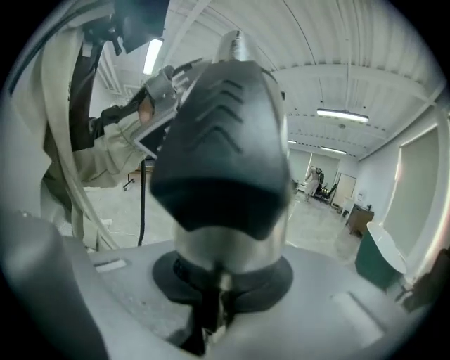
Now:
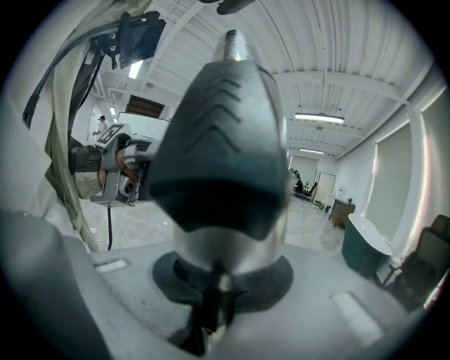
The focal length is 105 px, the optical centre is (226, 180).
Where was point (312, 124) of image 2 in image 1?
[334, 122]
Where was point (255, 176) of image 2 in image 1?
moved
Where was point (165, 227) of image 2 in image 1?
hidden
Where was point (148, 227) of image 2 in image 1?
[163, 221]
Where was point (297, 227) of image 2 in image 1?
[313, 231]
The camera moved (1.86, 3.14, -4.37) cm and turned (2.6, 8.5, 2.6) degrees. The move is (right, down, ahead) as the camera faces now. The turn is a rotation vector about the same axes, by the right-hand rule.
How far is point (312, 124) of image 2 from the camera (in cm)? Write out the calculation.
Match in image 1: (334, 122)
Lens distortion: too large to triangulate
Depth ≈ 238.1 cm
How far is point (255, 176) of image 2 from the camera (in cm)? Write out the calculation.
Match in image 1: it moved, so can't triangulate
Depth ≈ 10.6 cm
